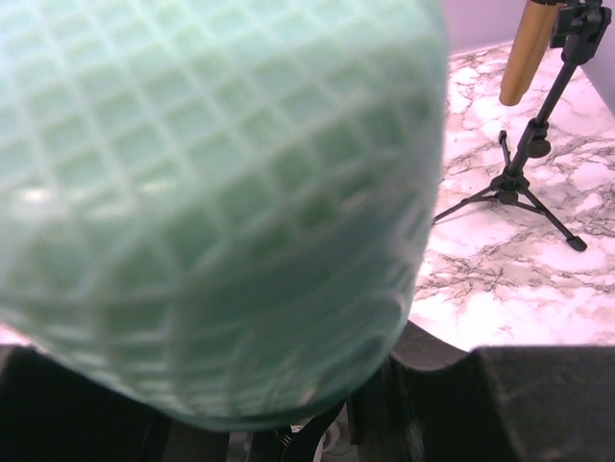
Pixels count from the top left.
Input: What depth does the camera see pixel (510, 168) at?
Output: Pixel (510, 168) sits about 44.2 centimetres away.
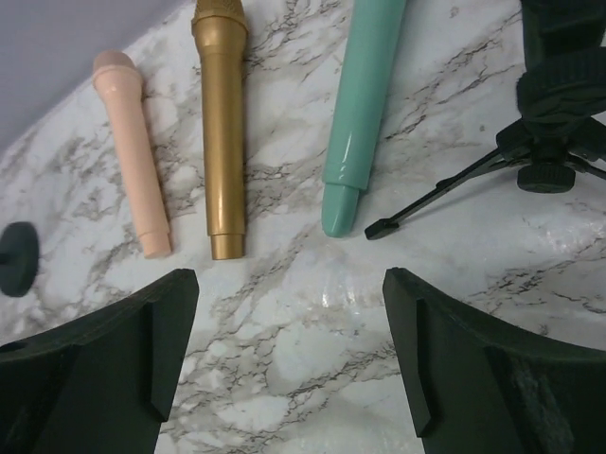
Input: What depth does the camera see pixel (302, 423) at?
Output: Pixel (302, 423) sits about 27.6 centimetres away.
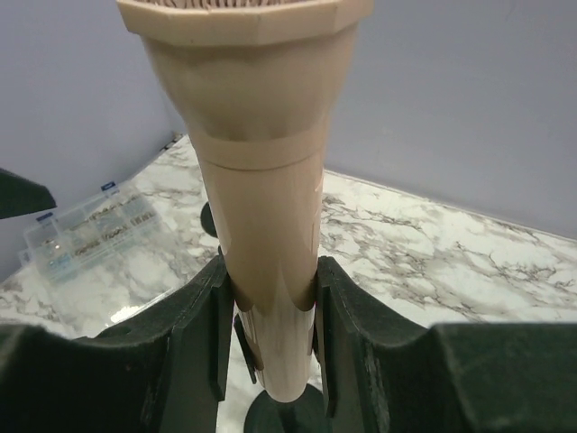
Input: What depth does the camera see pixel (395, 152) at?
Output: Pixel (395, 152) sits about 64.8 centimetres away.
